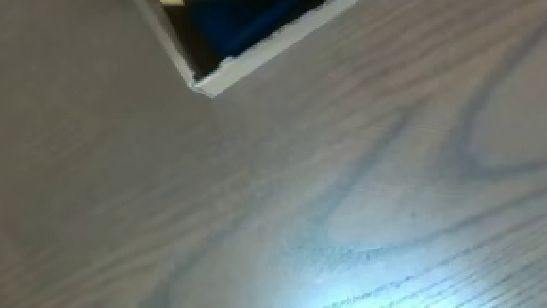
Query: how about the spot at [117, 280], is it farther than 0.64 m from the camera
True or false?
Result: False
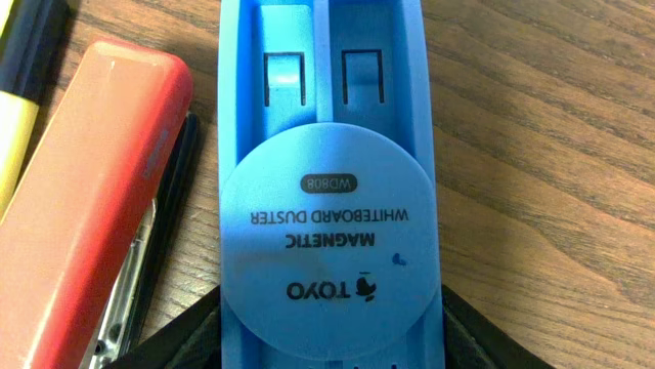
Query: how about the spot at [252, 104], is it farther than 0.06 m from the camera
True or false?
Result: True
